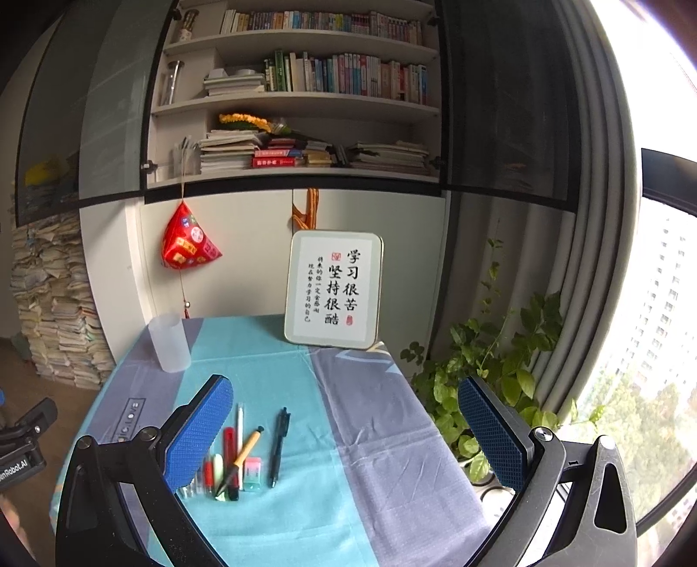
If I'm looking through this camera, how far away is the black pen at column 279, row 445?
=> approx. 31.2 cm
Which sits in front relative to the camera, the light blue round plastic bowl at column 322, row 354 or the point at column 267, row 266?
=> no light blue round plastic bowl visible
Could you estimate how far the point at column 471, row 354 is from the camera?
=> approx. 56.4 cm
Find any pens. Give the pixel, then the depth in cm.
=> column 239, row 448, 29.4 cm
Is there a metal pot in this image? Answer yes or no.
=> no
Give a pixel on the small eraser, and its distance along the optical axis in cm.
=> column 253, row 473, 25.8 cm
